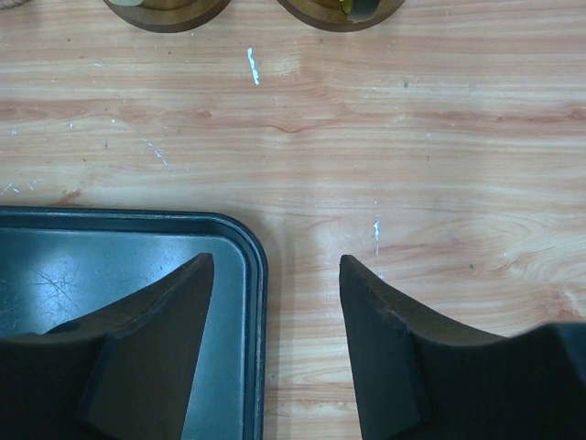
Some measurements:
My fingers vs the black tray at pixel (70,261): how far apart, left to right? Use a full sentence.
The arm's lateral step to align the jaws with the black tray at pixel (70,261) is 14.5cm left.

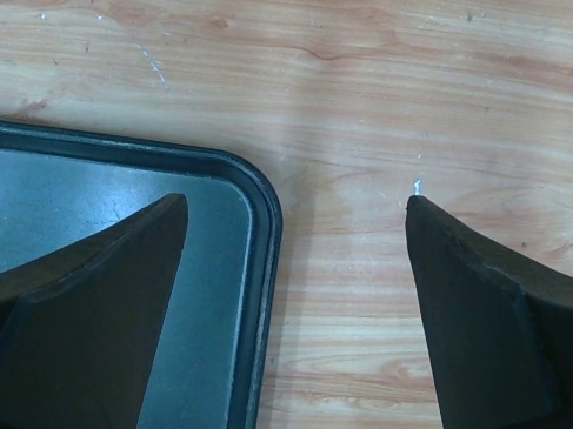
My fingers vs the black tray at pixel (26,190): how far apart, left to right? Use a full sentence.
The arm's lateral step to align the jaws with the black tray at pixel (26,190) is 14.5cm left.

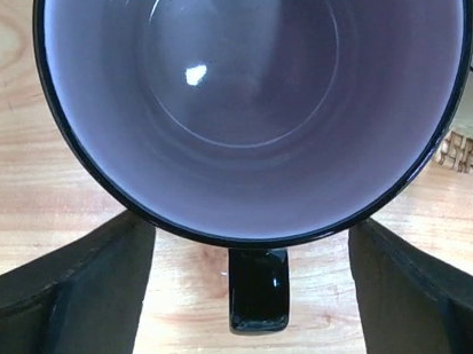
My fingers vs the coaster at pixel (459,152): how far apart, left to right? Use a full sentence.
The arm's lateral step to align the jaws with the coaster at pixel (459,152) is 8.9cm right.

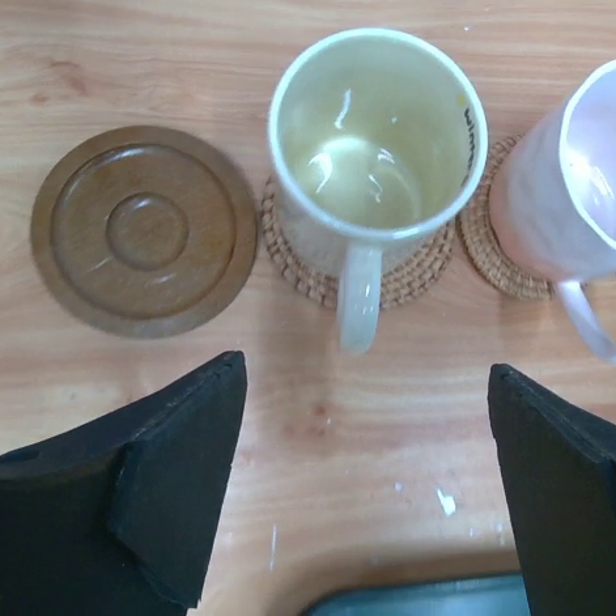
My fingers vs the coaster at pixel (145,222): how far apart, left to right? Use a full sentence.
The arm's lateral step to align the jaws with the coaster at pixel (145,222) is 11.6cm left.

